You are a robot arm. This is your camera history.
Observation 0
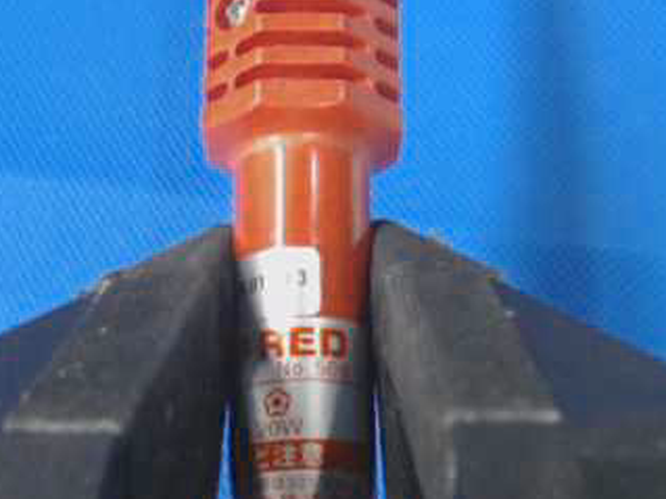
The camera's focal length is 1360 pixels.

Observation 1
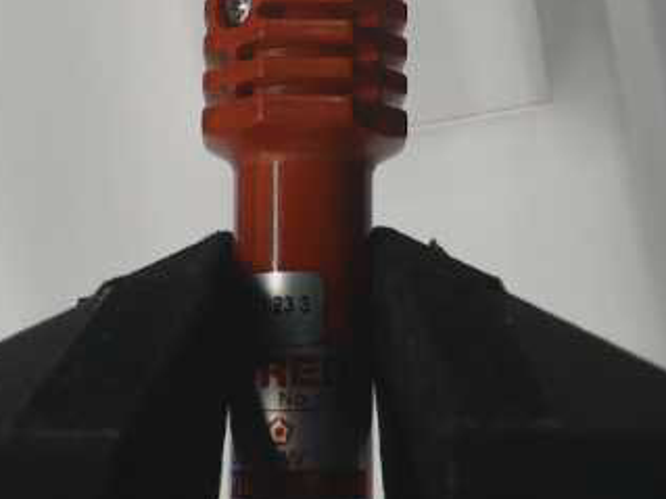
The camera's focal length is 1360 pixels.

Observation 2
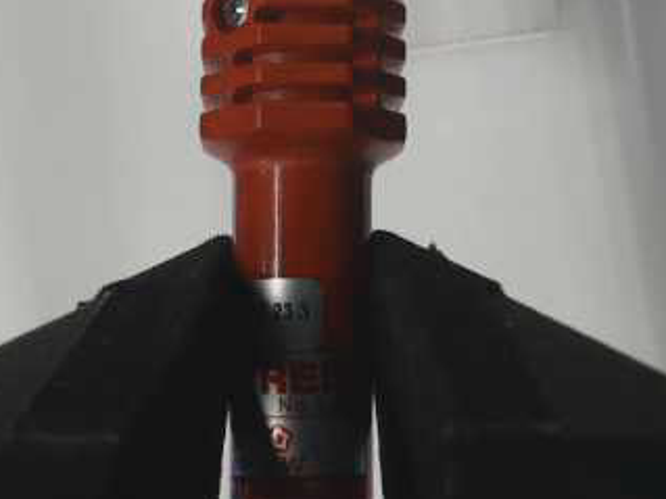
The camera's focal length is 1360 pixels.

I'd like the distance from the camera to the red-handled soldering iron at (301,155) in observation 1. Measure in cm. 15.3
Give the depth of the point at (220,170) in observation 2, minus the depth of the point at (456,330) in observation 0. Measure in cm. 13.3
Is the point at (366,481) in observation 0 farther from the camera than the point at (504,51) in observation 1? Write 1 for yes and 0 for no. 0
